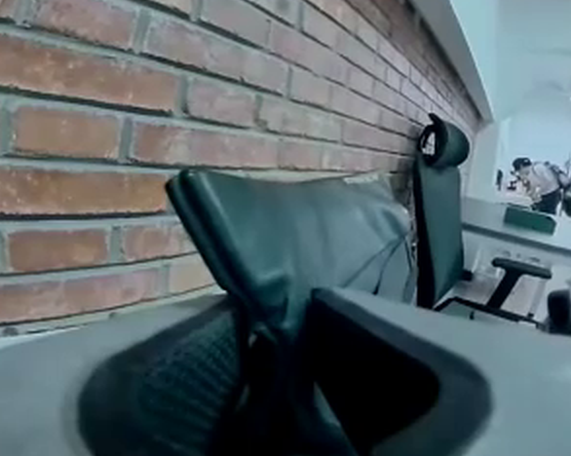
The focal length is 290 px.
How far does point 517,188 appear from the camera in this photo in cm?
312.0

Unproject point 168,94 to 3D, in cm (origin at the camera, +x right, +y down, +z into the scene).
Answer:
(-13.4, -14.6, 29.4)

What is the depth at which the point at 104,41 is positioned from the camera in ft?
0.727

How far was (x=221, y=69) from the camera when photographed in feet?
1.082

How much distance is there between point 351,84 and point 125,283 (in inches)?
21.28

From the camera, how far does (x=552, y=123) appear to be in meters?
2.746

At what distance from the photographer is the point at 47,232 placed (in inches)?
9.89

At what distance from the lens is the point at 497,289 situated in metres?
1.086

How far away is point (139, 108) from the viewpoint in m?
0.276

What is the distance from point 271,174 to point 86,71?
0.301 m

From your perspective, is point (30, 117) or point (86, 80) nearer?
point (30, 117)

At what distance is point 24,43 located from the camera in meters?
0.171

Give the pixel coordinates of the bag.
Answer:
(312, 225)

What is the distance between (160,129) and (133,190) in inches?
2.95

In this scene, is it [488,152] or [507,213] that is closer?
[507,213]

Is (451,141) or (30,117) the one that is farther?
(451,141)

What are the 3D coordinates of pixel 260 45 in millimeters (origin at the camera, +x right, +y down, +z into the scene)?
(-36, -255, 359)

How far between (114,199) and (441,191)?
3.027 ft
